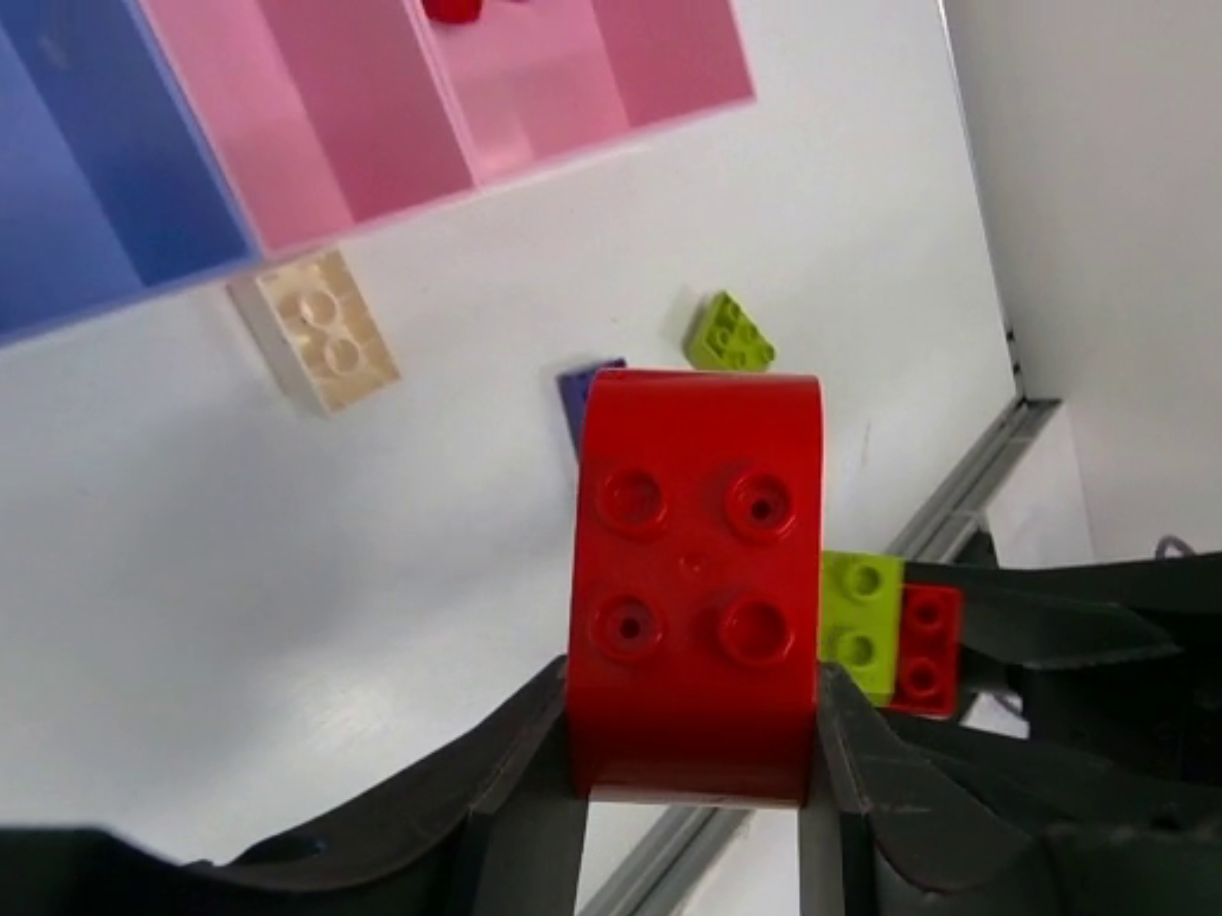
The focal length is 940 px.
To set a cup down as far from the yellow-green brick located at column 857, row 582 as possible, which side of the image should it go on, right or left?
left
Suppose both were swapped for identical balls at the same spots. Which ball would appear larger, the yellow-green brick located at column 857, row 582 or the red lego located at column 696, row 580?
the red lego
